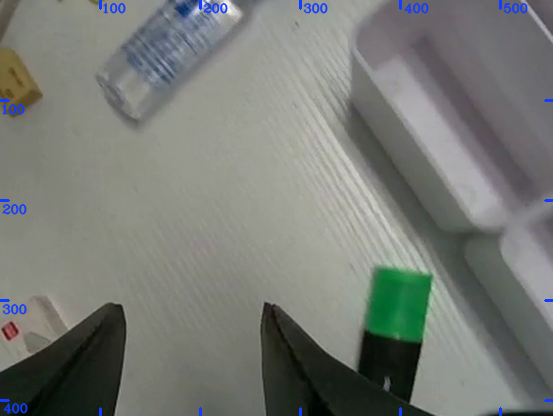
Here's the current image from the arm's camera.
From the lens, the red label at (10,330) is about 0.280 meters away.
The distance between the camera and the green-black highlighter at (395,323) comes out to 0.259 meters.
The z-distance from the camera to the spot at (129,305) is 0.290 meters.
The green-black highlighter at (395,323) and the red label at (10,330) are 0.203 meters apart.
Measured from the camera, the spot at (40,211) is 0.301 meters away.
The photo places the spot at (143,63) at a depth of 0.274 meters.
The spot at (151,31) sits 0.276 meters from the camera.
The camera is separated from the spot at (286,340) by 0.112 meters.
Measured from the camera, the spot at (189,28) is 0.281 meters away.
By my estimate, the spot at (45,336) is 0.279 meters from the camera.
